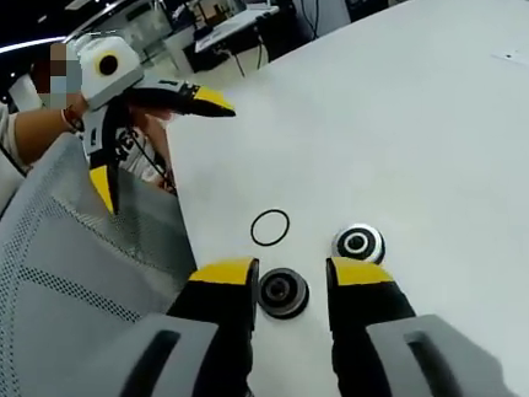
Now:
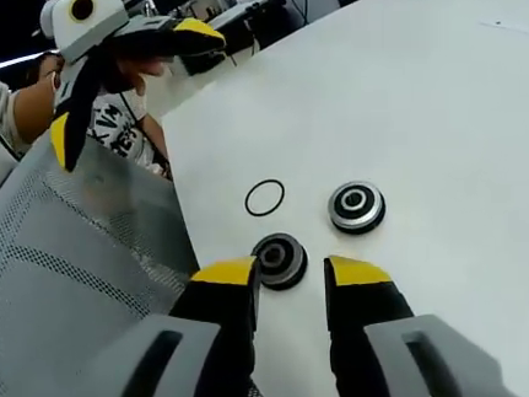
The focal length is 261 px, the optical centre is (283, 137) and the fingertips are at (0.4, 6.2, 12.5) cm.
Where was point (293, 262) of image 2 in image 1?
[297, 297]
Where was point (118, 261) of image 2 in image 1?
[127, 281]
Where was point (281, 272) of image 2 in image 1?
[285, 305]
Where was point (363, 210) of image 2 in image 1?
[365, 254]
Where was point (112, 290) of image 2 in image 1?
[122, 312]
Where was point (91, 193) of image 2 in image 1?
[98, 208]
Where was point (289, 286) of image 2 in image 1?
[291, 316]
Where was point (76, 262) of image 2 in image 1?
[88, 285]
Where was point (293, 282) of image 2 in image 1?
[295, 312]
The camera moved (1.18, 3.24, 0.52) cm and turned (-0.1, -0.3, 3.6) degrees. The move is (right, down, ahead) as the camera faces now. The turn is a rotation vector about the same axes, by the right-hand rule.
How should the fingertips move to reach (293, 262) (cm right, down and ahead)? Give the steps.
In image 1: (297, 297)
Lens distortion: too large to triangulate
Estimated depth ≈ 16.7 cm
Right of the camera ≈ 0.7 cm
Down from the camera ≈ 8.7 cm
Offset = (right, down, depth) - fingertips = (0.7, 8.7, 16.7) - (0.4, 6.2, 12.5) = (0.3, 2.5, 4.2) cm
Between the fingers? no
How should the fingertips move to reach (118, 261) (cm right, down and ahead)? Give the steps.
In image 1: (127, 281)
Lens distortion: too large to triangulate
Estimated depth ≈ 19.2 cm
Right of the camera ≈ -15.8 cm
Down from the camera ≈ 11.8 cm
Offset = (right, down, depth) - fingertips = (-15.8, 11.8, 19.2) - (0.4, 6.2, 12.5) = (-16.2, 5.6, 6.7) cm
Between the fingers? no
